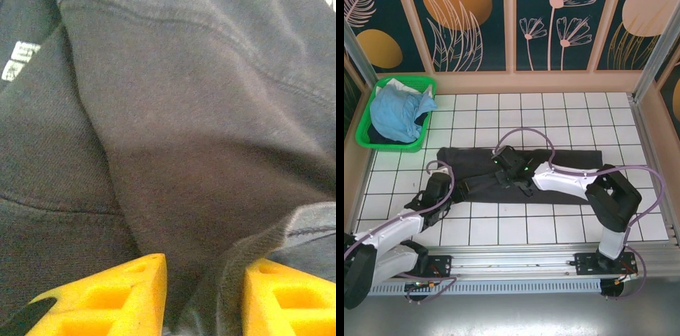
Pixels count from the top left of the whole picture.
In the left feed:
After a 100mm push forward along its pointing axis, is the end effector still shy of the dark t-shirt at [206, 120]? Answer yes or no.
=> No
